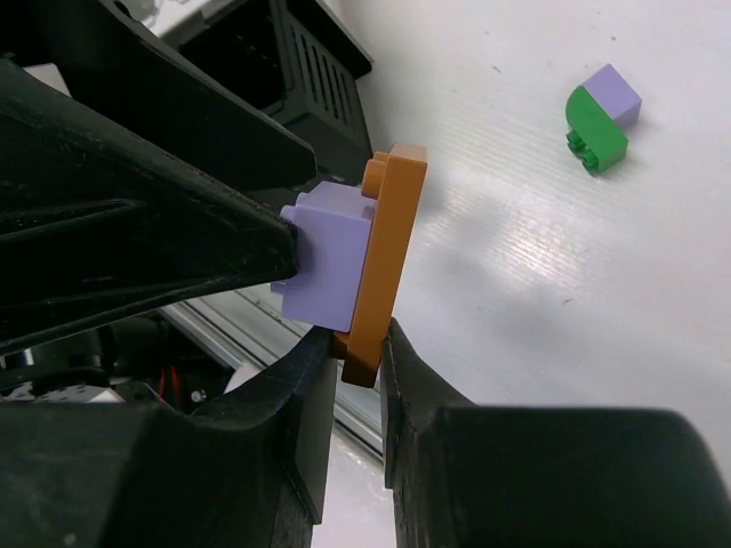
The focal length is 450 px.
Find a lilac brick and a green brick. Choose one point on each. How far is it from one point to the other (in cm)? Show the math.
Lilac brick: at (620, 102), depth ≈ 26.5 cm
Green brick: at (597, 139), depth ≈ 26.9 cm
Offset across the image ≈ 2.5 cm
Depth offset = 26.9 - 26.5 = 0.4 cm
Distance = √(offset across the image² + depth offset²) = √(2.5² + 0.4²) = 2.5 cm
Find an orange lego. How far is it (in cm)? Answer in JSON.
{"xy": [394, 176], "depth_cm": 10.2}
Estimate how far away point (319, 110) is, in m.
0.263
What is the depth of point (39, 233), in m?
0.092
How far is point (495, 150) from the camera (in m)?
0.327
